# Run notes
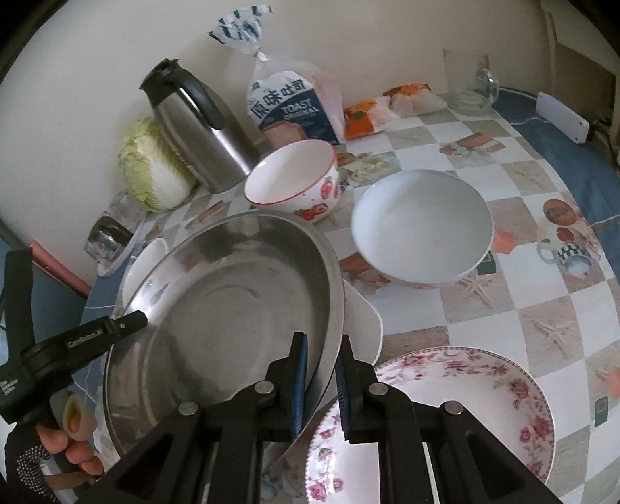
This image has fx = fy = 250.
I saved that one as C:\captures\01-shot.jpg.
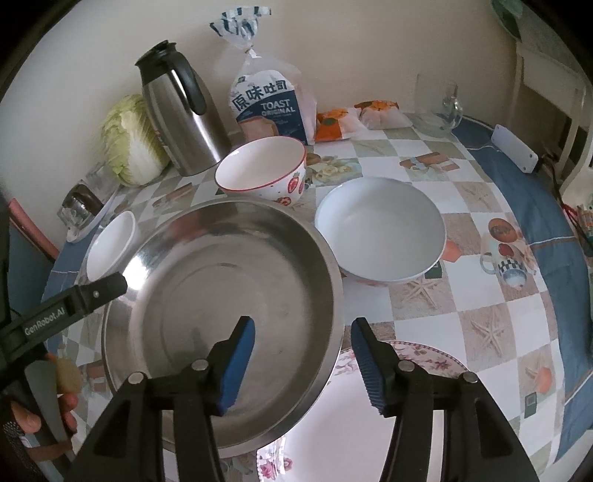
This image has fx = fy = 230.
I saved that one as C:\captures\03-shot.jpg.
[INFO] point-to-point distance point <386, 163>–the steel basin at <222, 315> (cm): 29.9
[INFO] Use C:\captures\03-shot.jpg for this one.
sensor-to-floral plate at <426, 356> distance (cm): 14.4
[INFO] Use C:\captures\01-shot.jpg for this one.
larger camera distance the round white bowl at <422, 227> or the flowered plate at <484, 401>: round white bowl
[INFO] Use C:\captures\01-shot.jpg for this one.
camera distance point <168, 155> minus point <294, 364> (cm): 31.7
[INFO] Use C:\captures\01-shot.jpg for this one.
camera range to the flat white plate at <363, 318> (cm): 17.7
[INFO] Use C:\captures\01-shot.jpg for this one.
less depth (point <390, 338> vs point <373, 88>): point <390, 338>
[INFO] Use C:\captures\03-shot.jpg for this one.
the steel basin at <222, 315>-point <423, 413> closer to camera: point <423, 413>
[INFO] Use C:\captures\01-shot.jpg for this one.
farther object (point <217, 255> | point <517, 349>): point <217, 255>
